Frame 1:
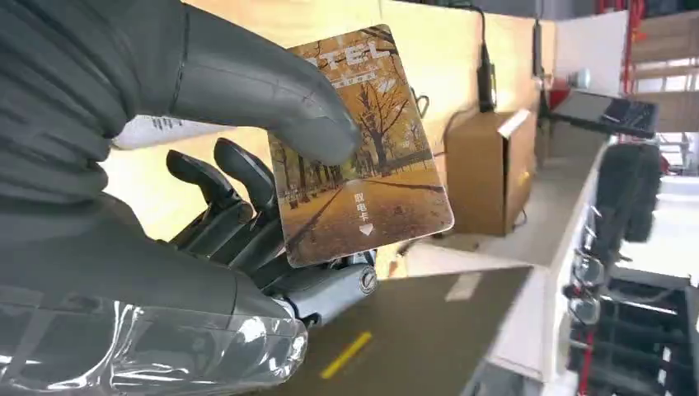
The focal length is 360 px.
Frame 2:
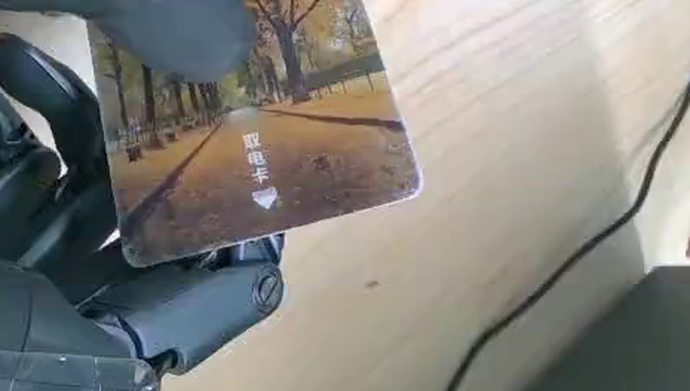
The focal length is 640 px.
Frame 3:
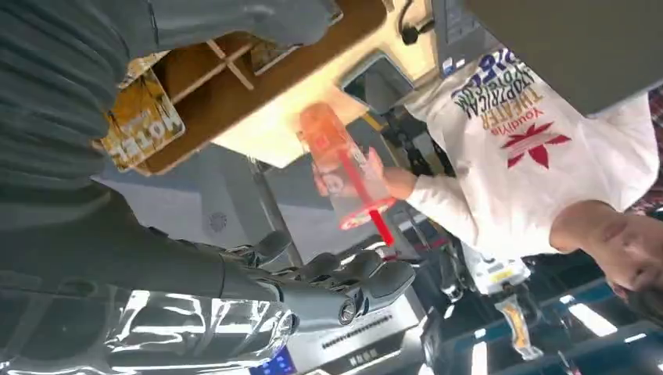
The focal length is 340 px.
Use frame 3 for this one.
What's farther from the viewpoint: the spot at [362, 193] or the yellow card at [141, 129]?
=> spot at [362, 193]
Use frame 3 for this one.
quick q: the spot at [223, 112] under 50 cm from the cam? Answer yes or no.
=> yes
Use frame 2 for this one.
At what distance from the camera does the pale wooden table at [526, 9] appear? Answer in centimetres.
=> 31.4
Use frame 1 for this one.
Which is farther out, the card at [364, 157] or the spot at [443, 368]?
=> spot at [443, 368]
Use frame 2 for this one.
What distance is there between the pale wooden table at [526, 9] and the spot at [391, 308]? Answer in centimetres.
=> 15.3
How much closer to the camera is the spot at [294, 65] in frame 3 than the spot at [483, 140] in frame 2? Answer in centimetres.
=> 10.0
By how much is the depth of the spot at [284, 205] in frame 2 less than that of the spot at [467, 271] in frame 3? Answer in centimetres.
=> 189.3
